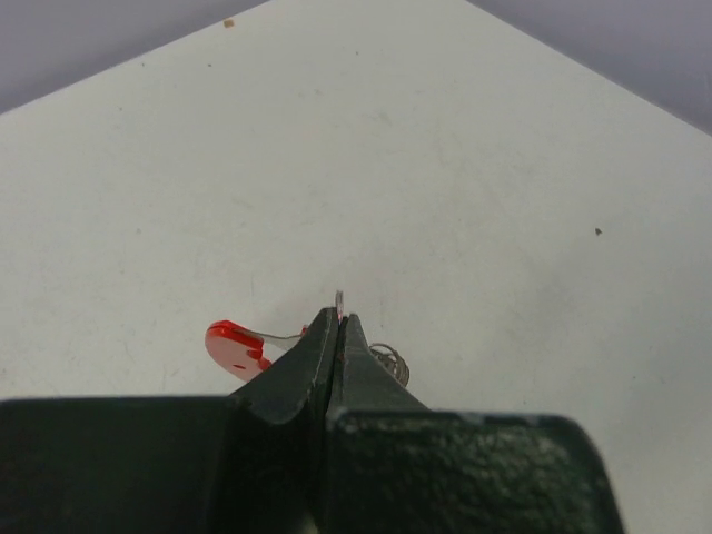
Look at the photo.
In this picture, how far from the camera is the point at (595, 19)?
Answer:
I'd say 0.50 m.
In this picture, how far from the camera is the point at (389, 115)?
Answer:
I'd say 0.44 m.
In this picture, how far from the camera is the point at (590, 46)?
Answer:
I'd say 0.53 m.
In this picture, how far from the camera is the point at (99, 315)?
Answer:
I'd say 0.32 m.
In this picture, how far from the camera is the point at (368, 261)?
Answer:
I'd say 0.35 m.
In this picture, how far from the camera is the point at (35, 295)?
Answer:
I'd say 0.33 m.
